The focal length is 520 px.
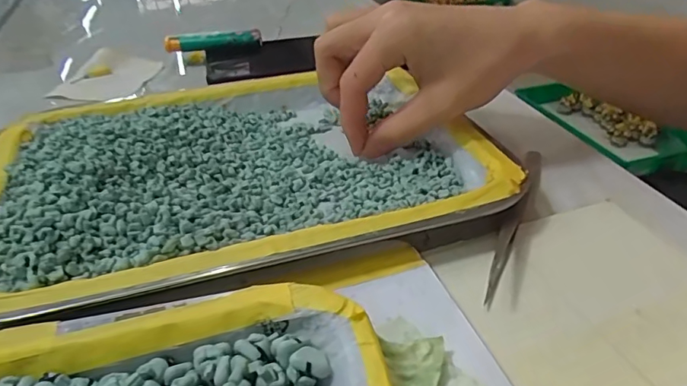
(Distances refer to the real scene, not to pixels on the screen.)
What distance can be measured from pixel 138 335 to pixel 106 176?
0.100 meters

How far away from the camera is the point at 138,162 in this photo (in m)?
0.262

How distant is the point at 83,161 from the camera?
0.248m

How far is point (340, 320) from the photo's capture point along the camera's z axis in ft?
0.556

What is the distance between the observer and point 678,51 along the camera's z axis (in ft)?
1.006

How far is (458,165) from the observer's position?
0.281m

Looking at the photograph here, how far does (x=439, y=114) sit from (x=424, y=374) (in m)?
0.147

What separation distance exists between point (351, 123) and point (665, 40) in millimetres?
185

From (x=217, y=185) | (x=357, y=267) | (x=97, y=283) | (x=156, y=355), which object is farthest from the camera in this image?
(x=217, y=185)

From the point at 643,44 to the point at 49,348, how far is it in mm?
326

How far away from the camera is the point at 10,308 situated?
0.186 metres

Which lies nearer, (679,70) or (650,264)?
(650,264)

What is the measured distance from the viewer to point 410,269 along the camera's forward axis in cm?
21.8

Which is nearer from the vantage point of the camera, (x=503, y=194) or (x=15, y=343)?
(x=15, y=343)

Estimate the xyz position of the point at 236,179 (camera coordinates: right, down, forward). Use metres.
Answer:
(-0.057, -0.007, 0.279)

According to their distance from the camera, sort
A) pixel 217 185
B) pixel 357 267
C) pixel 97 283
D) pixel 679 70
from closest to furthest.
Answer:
1. pixel 97 283
2. pixel 357 267
3. pixel 217 185
4. pixel 679 70

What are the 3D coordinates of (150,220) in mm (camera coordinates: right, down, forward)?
(-83, 12, 223)

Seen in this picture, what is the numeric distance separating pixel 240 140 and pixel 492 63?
0.151 meters

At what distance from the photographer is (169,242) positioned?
214 millimetres

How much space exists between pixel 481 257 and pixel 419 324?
0.173 feet

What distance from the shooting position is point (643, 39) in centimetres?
29.8

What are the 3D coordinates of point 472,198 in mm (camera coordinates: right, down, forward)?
(58, 3, 234)
